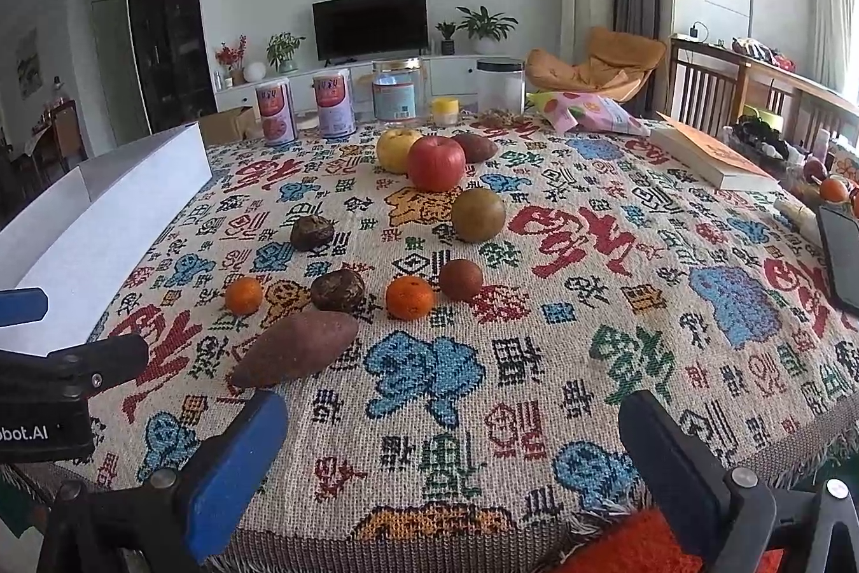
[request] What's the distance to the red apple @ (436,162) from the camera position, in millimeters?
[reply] 406mm.
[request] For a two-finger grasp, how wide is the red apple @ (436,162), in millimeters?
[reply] 64mm.
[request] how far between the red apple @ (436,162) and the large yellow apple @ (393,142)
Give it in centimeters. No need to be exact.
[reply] 9cm.
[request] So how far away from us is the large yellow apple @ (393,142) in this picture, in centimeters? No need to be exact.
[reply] 46cm.
